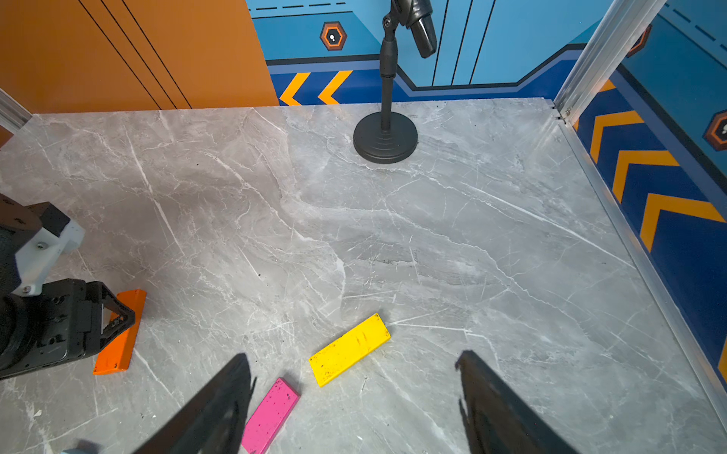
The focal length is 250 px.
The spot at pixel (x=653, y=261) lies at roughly 37.2 cm from the camera.
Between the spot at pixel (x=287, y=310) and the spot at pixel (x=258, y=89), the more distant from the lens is the spot at pixel (x=258, y=89).
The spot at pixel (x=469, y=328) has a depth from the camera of 29.8 cm.
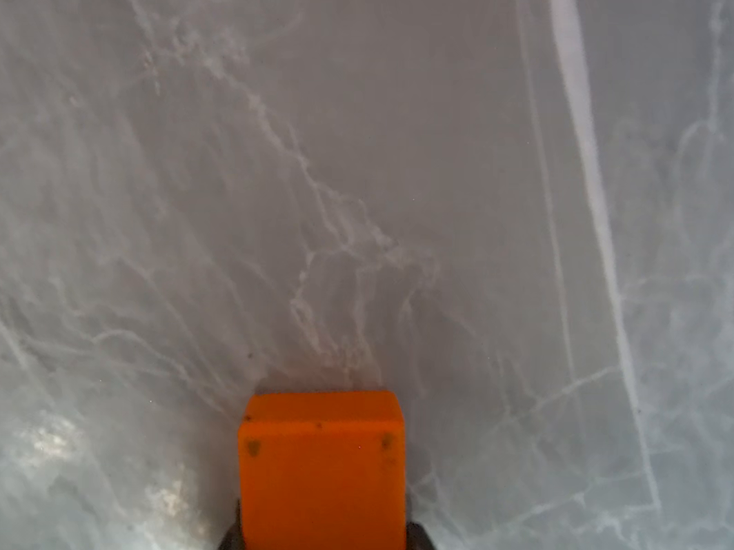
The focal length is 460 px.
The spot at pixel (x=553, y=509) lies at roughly 10.2 cm from the camera.
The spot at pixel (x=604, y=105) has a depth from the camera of 9.1 cm.
